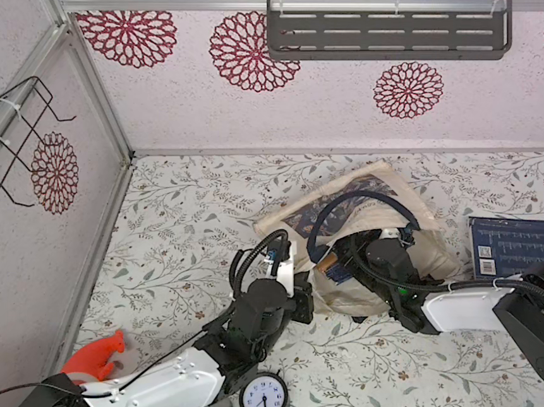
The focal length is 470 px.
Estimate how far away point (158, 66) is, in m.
1.077
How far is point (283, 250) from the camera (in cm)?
72.2
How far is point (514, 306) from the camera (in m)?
0.525
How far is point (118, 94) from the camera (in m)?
1.140
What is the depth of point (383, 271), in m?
0.749
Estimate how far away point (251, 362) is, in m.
0.655
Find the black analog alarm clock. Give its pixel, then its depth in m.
(263, 397), 0.816 m
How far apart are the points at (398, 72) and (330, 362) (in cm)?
66.6
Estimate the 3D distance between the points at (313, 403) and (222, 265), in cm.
35.0
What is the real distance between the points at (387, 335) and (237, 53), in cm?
68.8
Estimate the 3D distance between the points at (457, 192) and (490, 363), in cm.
42.1
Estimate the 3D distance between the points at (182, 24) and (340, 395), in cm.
81.3
